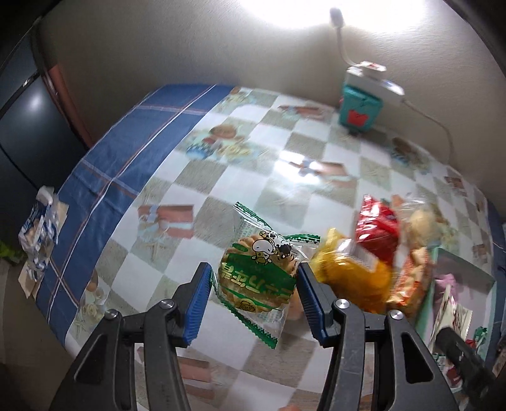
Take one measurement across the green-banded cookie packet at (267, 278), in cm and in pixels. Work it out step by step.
Physical span ≈ 4.6 cm
Edges: (219, 264), (294, 287)
Apparent span = √((294 − 219)² + (287 − 264)²) = 78 px
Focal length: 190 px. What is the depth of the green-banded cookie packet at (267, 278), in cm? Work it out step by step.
Depth = focal length × physical span ÷ apparent span = 190 × 4.6 ÷ 78 = 11.2 cm
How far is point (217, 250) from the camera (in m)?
0.232
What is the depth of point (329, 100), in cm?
37.1
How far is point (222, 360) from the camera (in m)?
0.170
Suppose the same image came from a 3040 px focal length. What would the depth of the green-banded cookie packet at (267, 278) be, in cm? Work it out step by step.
Depth = focal length × physical span ÷ apparent span = 3040 × 4.6 ÷ 78 = 179.3 cm
